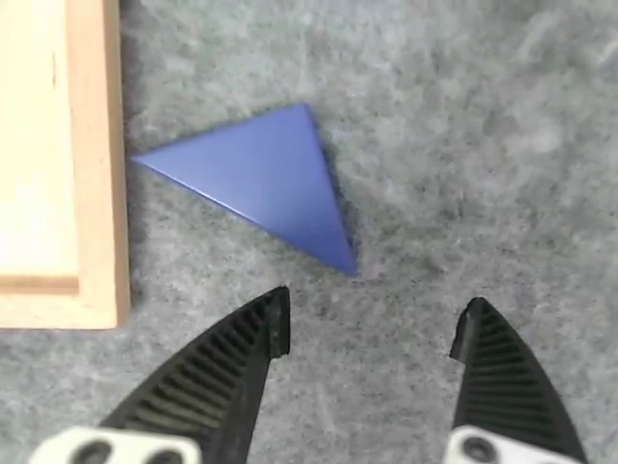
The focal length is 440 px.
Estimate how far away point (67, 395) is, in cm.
13.5
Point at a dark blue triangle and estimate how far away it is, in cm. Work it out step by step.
Location: (262, 185)
Edge pixels: (242, 217), (302, 104)
Apparent size = sqrt((302 - 242)^2 + (217 - 104)^2) = 128 px
Physical size ≈ 3.4 cm
Distance = focal length * physical size / apparent size = 440 * 3.4 / 128 = 11.7 cm
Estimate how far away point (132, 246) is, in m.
0.128
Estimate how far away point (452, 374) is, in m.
0.138
